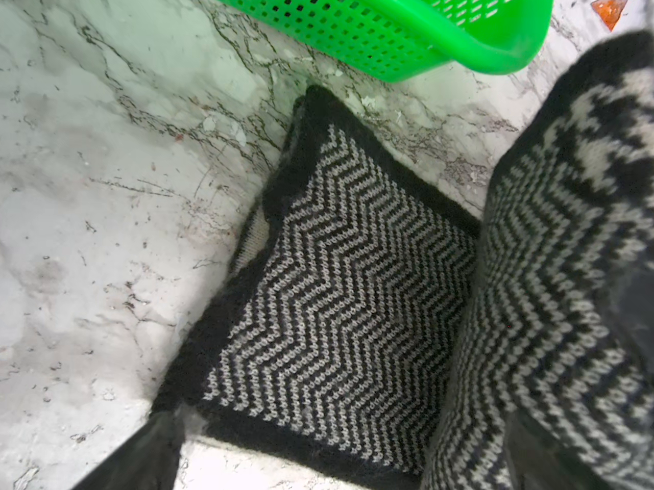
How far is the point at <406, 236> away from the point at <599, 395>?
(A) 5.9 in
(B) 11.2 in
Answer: A
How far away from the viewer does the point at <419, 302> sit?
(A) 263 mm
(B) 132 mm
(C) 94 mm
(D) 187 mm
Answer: A
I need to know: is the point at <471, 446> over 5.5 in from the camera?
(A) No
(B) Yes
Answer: B
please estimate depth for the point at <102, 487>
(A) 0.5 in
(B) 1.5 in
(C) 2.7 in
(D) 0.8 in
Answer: C
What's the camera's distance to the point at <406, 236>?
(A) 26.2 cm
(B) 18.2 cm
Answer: A
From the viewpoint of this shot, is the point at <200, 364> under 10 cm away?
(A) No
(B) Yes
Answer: A
